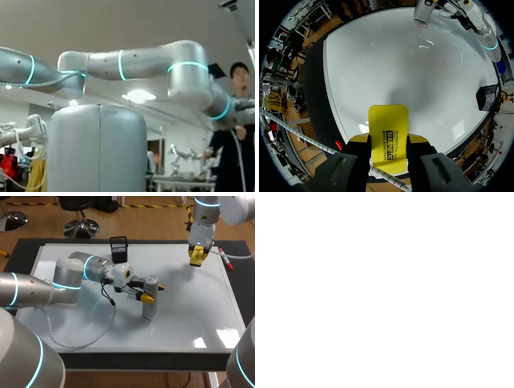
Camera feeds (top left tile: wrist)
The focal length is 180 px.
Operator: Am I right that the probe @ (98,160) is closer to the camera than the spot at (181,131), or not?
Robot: yes
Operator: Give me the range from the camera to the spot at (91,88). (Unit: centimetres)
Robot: That's 407.1 centimetres.
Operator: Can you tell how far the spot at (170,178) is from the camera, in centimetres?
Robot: I'd estimate 309.8 centimetres.
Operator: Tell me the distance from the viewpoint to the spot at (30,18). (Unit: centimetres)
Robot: I'd say 205.3 centimetres.
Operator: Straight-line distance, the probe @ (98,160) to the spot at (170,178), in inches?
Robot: ~136.5 inches
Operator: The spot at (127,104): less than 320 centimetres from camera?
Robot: no
